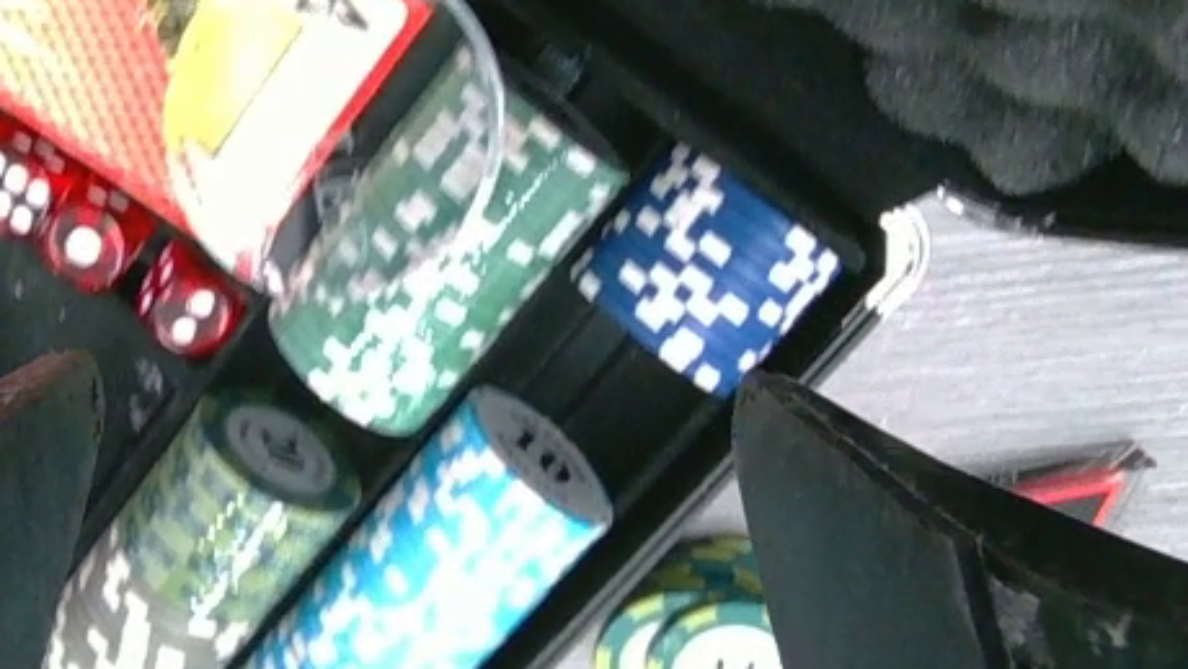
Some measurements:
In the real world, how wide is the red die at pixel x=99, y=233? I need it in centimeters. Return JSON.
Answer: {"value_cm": 1.8}
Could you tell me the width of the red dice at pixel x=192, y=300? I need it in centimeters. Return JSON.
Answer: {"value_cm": 2.2}
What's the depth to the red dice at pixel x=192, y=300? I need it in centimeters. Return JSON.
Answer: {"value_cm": 23.1}
